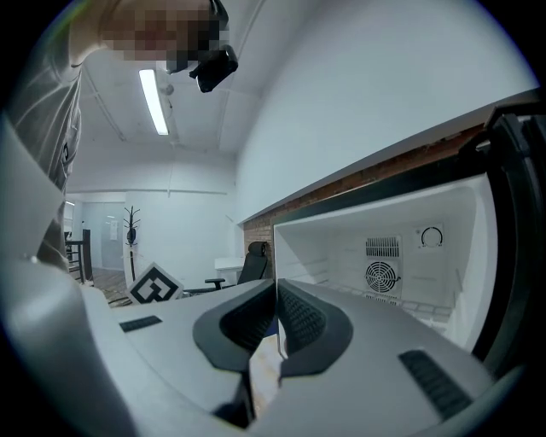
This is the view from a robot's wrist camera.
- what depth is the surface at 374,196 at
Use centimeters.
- 11.3 cm
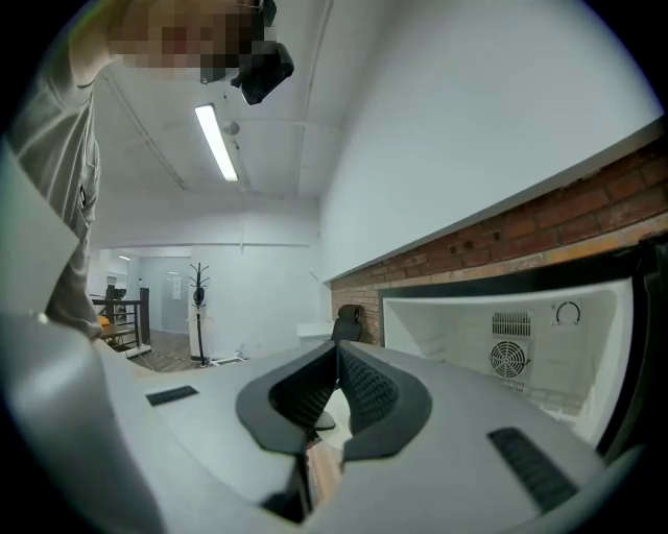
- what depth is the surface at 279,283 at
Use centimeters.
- 257.7 cm
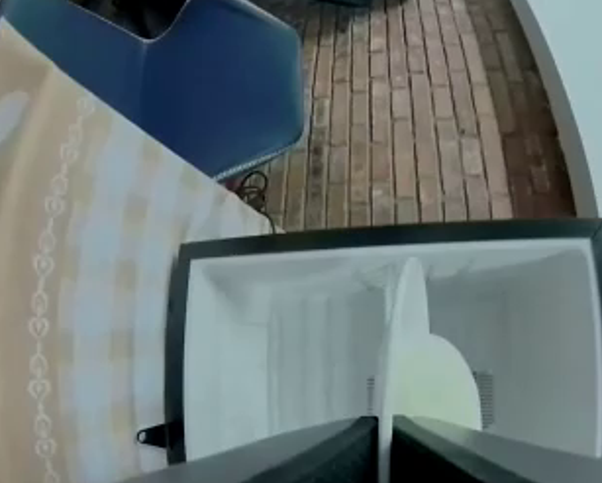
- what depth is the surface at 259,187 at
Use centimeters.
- 83.0 cm
